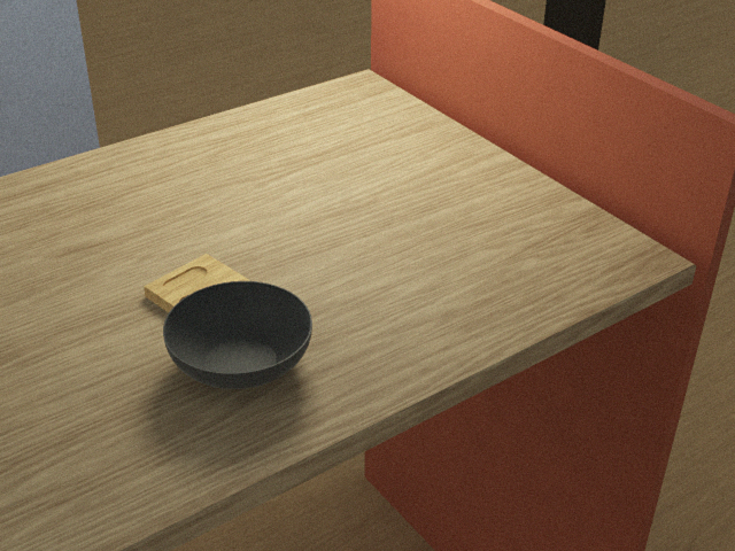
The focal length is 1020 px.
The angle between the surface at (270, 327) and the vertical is 54°.
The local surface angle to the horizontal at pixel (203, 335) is 35°.
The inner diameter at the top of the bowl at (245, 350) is 5.6 in.
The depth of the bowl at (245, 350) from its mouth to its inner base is 1.8 in.
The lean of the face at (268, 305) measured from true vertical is 33°.
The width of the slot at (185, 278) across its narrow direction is 0.9 in.
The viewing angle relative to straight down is 54°.
